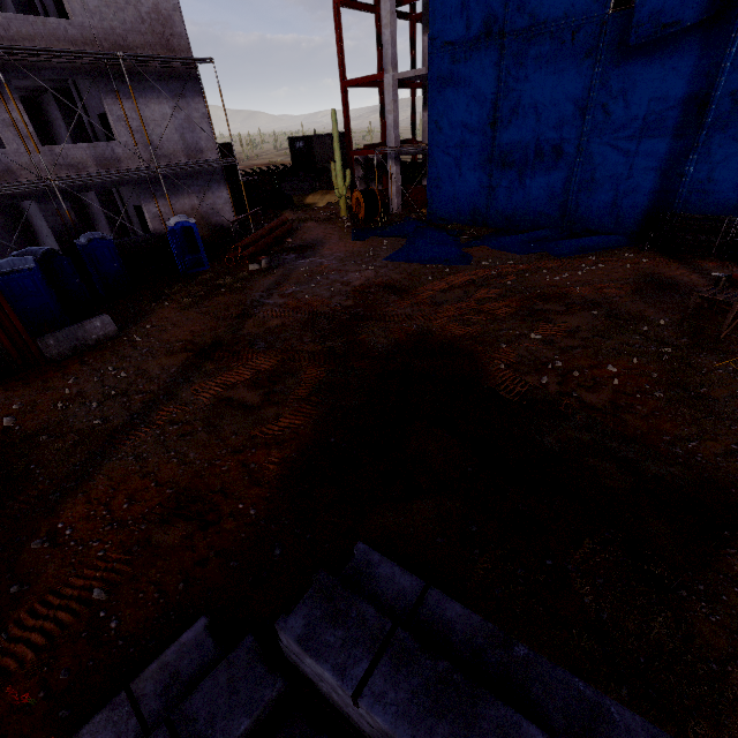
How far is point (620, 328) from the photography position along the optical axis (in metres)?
9.87

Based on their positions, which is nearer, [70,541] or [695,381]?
[70,541]

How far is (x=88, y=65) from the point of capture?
49.3 feet

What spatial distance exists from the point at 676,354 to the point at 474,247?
1055cm

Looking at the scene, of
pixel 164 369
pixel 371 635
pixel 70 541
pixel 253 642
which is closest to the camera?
pixel 371 635

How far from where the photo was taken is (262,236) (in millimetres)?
19594

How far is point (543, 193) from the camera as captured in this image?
1795cm

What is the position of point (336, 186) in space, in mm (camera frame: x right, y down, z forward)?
(-2288, -12723, 25688)

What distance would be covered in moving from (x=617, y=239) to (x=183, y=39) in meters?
21.7

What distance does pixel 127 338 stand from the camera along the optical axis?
11.9 m

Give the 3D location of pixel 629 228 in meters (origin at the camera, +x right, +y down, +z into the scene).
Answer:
(11.55, -6.22, 16.39)

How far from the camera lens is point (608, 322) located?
10336 millimetres

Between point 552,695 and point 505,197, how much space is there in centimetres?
2070

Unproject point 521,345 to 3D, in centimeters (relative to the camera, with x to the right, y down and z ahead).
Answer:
(400, -62, 966)

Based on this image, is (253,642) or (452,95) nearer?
(253,642)

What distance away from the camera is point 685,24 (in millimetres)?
12508

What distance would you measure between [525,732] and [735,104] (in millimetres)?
19528

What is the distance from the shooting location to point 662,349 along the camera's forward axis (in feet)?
29.3

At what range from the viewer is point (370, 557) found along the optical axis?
13.1 feet

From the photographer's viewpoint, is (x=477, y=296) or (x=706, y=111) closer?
(x=477, y=296)

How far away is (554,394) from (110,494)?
344 inches

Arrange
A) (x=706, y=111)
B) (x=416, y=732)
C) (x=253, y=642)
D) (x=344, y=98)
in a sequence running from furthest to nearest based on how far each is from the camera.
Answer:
1. (x=344, y=98)
2. (x=706, y=111)
3. (x=253, y=642)
4. (x=416, y=732)

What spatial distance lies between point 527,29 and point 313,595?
21.7 meters
